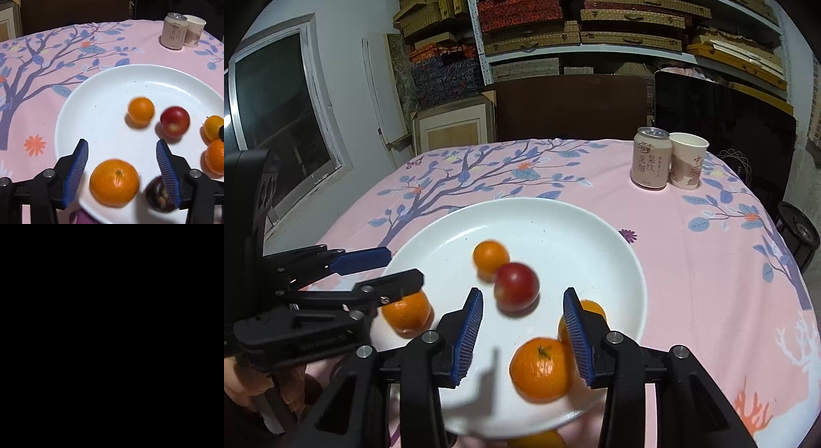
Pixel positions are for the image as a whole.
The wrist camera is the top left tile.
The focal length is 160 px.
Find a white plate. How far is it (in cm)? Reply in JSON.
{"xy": [114, 86], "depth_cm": 25.5}
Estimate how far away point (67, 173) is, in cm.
7.8
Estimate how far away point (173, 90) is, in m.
0.267
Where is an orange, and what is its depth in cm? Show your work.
Location: (141, 110)
Edges: (134, 98), (148, 123)
Apparent span = √((148 - 134)² + (123 - 98)²) = 29 px
Physical span ≈ 3.7 cm
Depth = focal length × physical span / apparent span = 160 × 3.7 / 29 = 20.4 cm
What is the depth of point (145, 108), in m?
0.197
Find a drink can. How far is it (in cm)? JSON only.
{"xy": [173, 34], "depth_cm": 36.4}
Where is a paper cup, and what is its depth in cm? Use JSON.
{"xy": [195, 34], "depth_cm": 38.4}
